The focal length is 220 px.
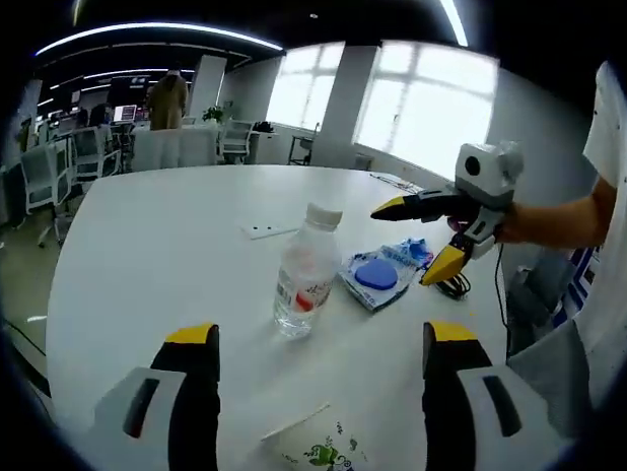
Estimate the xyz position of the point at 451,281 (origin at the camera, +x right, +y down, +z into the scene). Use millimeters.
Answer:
(341, 116, 440)

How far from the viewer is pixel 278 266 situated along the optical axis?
378mm

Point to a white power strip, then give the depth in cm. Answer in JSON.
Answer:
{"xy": [270, 230], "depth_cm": 48.0}

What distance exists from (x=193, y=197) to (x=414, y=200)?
55.9cm

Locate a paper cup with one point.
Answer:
[316,448]

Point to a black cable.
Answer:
(453, 287)

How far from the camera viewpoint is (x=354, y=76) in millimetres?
2488

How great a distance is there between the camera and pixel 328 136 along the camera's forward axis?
3.08m

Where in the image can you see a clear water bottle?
(303, 270)

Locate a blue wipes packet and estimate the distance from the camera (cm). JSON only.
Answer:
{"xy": [381, 272], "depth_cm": 41.5}

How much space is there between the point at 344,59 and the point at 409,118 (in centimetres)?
151.8

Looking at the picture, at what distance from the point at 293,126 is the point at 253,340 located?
13.398ft

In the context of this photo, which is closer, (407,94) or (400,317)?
(400,317)

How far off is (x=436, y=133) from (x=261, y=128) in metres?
2.68

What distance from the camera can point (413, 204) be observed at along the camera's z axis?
0.25 m

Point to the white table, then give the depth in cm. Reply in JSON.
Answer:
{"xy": [153, 245], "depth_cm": 32.5}

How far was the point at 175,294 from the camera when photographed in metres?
0.26

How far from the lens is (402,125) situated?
7.571ft

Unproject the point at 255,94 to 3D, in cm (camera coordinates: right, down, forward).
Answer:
(-146.2, -342.0, 426.9)

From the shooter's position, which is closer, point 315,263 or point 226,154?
point 315,263

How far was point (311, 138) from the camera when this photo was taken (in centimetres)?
332.4

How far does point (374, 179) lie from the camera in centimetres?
145.9

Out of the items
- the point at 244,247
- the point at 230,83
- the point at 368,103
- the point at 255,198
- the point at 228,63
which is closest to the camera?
the point at 244,247
